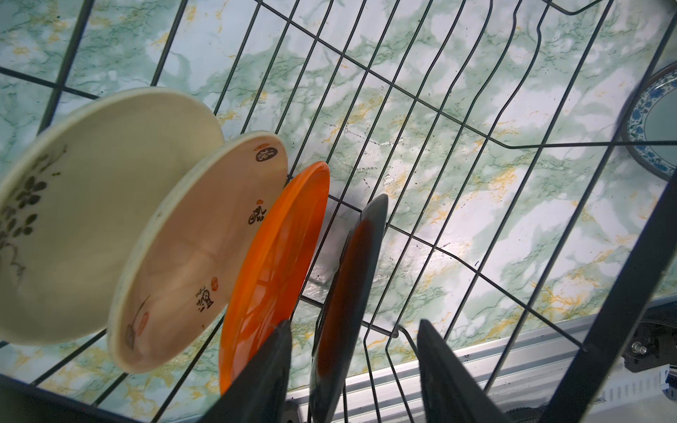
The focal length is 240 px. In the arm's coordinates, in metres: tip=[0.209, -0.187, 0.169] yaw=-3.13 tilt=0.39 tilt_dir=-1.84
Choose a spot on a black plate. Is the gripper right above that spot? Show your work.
Black plate: pixel (348, 293)
Where the gripper would land: (346, 308)
Gap right in the image ≈ 0.001 m
Gap up in the image ≈ 0.004 m
Image right, in the arm's axes = (cos(yaw), sin(yaw)) = (cos(-3.13), sin(-3.13)) = (-1.000, -0.012)
Image up, in the arm's axes = (-sin(yaw), cos(yaw)) = (0.012, -1.000)
Move = gap right × image right + gap up × image up = 0.001 × (-1.000, -0.012) + 0.004 × (0.012, -1.000) = (-0.001, -0.004) m
New position = tip + move = (0.209, -0.187) + (-0.001, -0.004) = (0.208, -0.191) m
Length of the move = √((-0.001)² + (-0.004)²) = 0.004 m
Lined up (within 0.02 m)? 0.004 < 0.02, so yes
